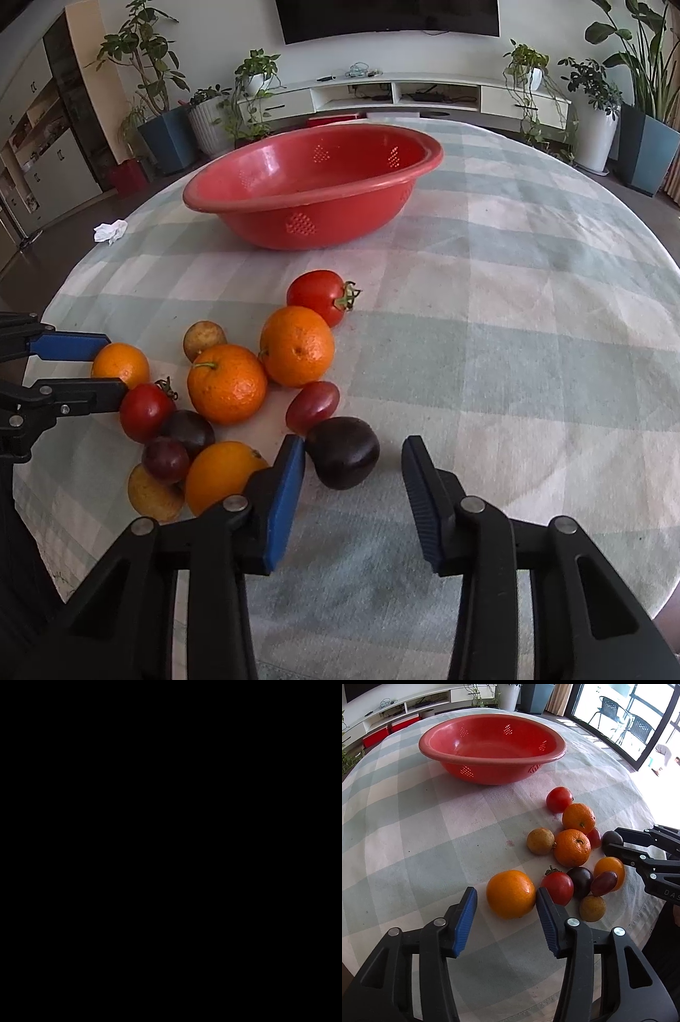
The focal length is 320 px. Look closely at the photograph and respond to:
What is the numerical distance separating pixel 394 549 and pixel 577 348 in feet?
0.46

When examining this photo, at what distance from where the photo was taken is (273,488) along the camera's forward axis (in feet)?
0.28

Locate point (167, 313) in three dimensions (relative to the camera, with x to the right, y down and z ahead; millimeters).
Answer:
(-127, -22, 213)

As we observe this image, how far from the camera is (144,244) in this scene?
29.3 centimetres

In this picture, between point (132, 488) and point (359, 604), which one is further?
point (132, 488)

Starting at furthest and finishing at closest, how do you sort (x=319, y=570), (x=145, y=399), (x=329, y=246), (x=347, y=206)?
(x=329, y=246) > (x=347, y=206) > (x=145, y=399) > (x=319, y=570)

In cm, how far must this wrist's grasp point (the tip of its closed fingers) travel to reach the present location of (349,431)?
1.6

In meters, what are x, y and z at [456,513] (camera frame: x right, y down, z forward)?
(0.029, 0.043, 0.069)

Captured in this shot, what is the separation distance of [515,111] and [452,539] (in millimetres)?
1986

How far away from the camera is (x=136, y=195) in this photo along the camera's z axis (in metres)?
2.05

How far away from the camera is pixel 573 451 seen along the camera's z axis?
110 millimetres

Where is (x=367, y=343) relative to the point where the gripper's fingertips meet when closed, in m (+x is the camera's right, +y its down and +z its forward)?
(0.009, -0.044, 0.040)

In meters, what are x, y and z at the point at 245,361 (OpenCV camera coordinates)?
(-0.042, 0.009, 0.139)

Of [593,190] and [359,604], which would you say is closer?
[359,604]

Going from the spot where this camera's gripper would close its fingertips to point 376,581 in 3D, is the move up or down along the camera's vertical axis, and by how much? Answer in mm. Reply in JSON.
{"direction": "down", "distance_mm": 43}

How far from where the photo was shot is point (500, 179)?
26.9cm

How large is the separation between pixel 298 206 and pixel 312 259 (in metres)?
0.06

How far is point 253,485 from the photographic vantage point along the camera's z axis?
0.09 meters

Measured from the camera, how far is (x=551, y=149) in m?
1.29

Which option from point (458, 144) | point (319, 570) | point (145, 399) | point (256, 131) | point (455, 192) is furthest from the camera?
point (256, 131)

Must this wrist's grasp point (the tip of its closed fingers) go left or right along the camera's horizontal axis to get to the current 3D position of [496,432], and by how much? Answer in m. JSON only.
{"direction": "right", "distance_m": 0.062}

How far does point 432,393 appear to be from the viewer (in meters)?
0.14

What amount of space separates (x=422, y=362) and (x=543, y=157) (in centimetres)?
38.1

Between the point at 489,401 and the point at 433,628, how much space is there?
102 mm

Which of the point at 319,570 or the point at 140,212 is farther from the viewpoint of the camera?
the point at 140,212

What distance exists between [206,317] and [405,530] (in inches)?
6.79

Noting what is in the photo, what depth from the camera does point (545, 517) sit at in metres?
0.10
